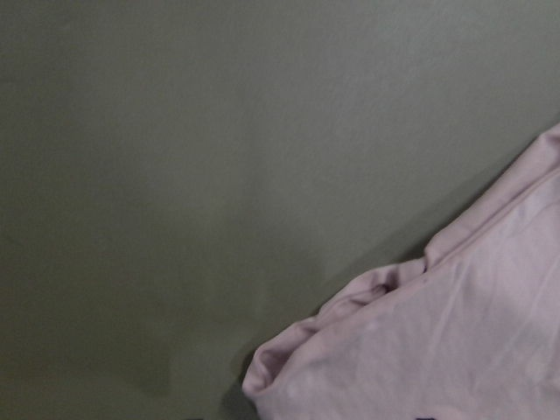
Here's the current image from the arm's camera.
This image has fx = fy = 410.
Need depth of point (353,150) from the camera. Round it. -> ~20 cm
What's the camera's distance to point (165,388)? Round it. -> ~18 cm
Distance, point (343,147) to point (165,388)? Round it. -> ~14 cm
